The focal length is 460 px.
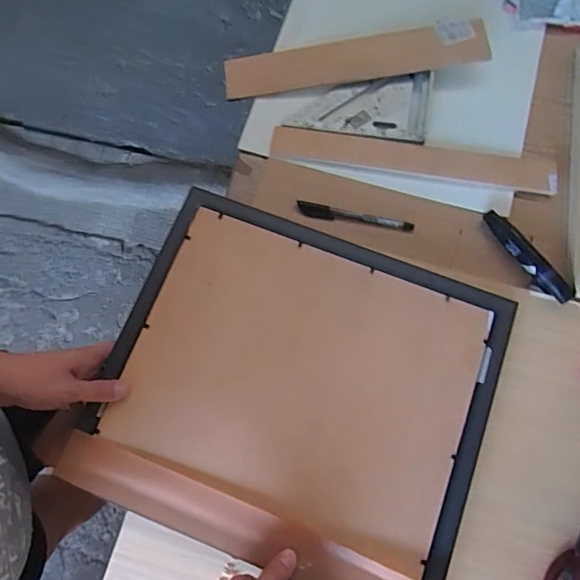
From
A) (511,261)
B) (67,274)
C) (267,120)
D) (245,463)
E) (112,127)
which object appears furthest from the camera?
(112,127)

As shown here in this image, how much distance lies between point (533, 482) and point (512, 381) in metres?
0.10

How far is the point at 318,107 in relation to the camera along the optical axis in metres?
0.60

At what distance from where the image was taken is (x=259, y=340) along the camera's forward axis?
0.52m

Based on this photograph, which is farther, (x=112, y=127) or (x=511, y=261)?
(x=112, y=127)

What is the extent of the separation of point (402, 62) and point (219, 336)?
428 mm

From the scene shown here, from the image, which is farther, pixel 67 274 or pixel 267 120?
pixel 67 274

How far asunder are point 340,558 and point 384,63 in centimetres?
58.6

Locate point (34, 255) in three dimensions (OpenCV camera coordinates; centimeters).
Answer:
(-77.1, -10.5, 138.9)

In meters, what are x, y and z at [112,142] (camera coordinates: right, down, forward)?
(-0.577, -0.482, 1.498)

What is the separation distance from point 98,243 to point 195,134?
46.7cm

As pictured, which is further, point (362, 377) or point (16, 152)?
point (16, 152)

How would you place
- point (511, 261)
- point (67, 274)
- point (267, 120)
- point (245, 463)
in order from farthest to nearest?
point (67, 274)
point (267, 120)
point (511, 261)
point (245, 463)

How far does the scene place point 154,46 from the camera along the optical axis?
1.62 metres

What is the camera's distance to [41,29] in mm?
1611

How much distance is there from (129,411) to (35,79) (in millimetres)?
1553

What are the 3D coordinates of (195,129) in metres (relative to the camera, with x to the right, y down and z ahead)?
(-0.308, -0.527, 1.506)

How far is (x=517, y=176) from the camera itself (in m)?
0.57

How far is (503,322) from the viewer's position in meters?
0.51

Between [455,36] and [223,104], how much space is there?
1.06m

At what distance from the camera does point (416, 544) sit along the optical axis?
442 millimetres

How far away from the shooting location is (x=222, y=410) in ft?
1.63

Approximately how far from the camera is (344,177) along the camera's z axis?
57.9 centimetres
